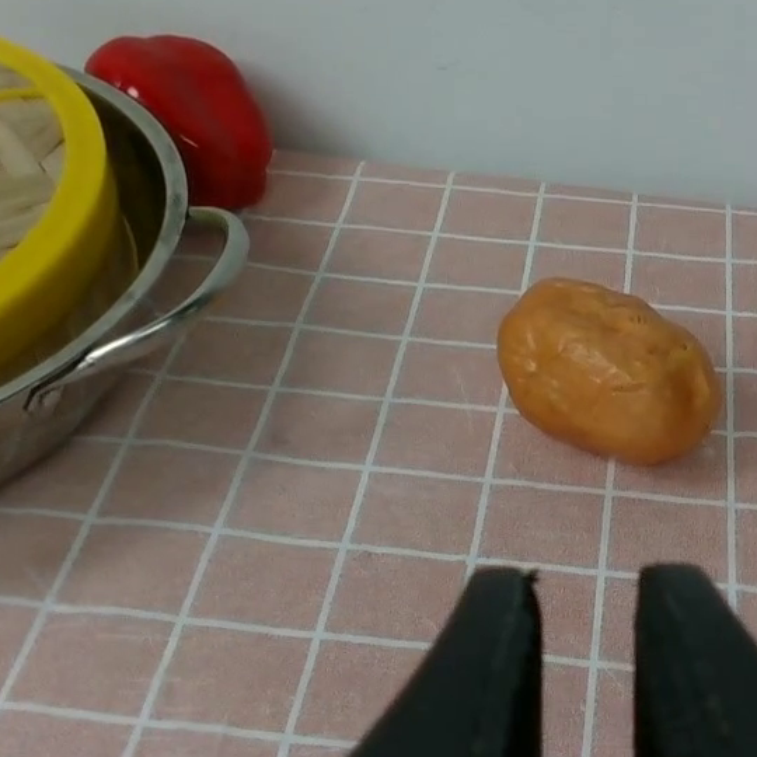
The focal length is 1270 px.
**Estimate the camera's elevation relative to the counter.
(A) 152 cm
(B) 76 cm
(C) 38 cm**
C

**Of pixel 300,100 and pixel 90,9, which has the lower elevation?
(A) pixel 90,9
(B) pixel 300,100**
B

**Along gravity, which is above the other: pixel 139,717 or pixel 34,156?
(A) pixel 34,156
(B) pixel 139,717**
A

